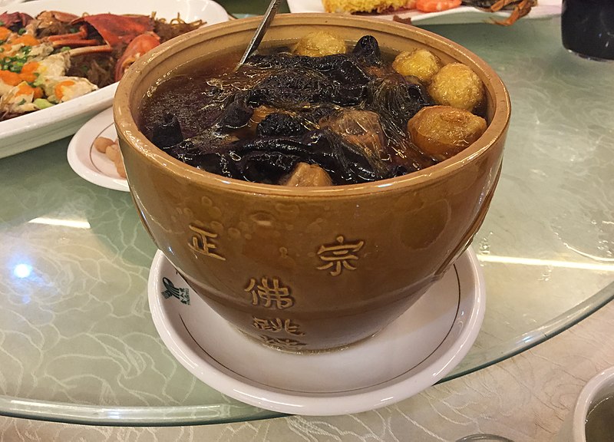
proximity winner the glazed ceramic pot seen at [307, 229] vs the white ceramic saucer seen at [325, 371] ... The glazed ceramic pot
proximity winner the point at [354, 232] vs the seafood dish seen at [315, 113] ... The point at [354, 232]
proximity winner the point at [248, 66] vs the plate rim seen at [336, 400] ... The plate rim seen at [336, 400]
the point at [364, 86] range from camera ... 626mm
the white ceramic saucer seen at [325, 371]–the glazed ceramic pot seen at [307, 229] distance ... 154mm
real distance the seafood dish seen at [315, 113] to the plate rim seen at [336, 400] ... 201mm
